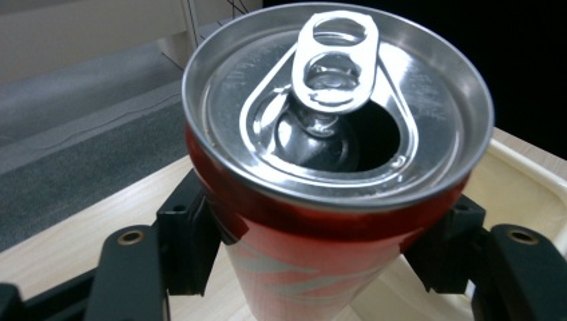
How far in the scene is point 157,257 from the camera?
60 millimetres

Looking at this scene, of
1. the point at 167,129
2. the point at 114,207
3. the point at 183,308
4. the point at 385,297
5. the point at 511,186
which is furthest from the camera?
the point at 167,129

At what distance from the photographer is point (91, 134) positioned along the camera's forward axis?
142.8cm

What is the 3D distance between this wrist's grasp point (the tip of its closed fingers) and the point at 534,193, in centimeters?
23.9

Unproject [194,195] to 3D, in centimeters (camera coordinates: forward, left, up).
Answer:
(7.8, 2.4, -0.9)

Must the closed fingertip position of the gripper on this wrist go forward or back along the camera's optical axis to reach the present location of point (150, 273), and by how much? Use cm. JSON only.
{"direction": "back", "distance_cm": 5.7}

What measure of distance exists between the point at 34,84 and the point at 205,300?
2074 mm

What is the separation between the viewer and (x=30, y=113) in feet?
5.03

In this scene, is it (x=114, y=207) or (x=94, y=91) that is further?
(x=94, y=91)

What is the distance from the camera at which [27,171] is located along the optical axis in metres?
1.26

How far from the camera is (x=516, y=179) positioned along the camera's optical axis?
0.25m

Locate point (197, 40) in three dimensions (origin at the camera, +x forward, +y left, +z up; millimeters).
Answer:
(1579, 471, 656)

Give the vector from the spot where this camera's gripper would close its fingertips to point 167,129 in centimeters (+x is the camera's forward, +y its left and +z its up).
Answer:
(134.1, 59.0, 16.7)

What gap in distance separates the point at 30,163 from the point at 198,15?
1.08 meters

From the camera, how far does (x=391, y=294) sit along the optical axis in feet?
0.70

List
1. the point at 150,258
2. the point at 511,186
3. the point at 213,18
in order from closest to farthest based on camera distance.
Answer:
the point at 150,258 < the point at 511,186 < the point at 213,18

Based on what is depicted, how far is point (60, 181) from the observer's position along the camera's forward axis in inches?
48.24

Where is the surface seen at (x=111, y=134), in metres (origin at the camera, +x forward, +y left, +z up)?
(1.429, 0.851, 0.131)

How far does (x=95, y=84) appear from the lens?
1722 mm

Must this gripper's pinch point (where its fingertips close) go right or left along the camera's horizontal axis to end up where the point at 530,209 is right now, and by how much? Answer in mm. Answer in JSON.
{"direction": "right", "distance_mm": 202}

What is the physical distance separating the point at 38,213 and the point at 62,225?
1024 millimetres

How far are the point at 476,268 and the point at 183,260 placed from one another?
71 mm

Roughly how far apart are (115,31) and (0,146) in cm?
76.8

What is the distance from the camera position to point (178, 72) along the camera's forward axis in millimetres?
1813

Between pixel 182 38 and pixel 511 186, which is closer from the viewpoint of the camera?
pixel 511 186

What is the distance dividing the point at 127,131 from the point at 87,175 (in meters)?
0.29

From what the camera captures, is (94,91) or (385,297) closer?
(385,297)
